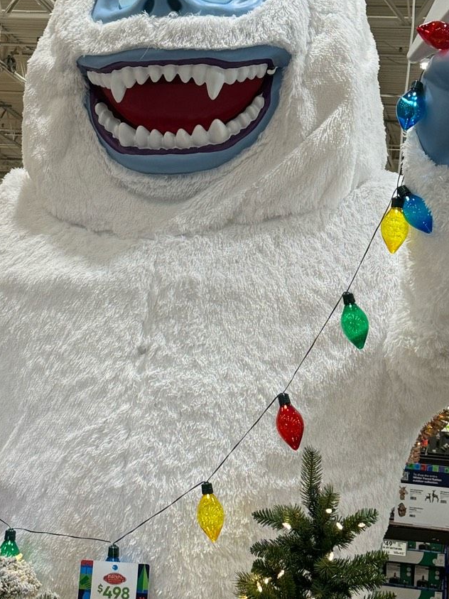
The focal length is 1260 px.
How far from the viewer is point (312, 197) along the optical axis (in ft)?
7.78

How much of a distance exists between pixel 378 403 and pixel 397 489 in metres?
0.19

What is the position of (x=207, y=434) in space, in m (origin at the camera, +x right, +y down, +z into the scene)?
(-0.03, 0.23, 2.24)

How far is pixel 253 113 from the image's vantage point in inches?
92.8

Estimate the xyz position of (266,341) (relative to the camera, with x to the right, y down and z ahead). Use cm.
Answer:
(8, 7, 229)

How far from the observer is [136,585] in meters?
2.17

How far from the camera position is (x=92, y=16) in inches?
95.5

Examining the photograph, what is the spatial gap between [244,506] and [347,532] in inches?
20.2

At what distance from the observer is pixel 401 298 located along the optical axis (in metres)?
2.20

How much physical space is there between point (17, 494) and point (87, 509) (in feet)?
0.53

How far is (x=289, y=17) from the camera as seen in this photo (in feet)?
7.57

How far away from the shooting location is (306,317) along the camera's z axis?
230cm

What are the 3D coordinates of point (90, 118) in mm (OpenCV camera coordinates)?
(-264, -356, 2458)

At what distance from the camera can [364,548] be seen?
7.47 ft

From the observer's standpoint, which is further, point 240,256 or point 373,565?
point 240,256

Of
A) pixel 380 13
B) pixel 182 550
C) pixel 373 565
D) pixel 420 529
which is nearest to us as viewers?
pixel 373 565

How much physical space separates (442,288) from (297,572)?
22.4 inches

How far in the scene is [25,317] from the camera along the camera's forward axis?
2447mm

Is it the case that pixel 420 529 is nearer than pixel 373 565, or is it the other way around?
pixel 373 565

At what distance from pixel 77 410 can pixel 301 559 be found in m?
0.76

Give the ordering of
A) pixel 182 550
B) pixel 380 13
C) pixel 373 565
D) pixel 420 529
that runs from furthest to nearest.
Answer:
pixel 380 13 → pixel 420 529 → pixel 182 550 → pixel 373 565

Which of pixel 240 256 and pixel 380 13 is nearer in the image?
pixel 240 256

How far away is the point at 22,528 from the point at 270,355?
0.54m
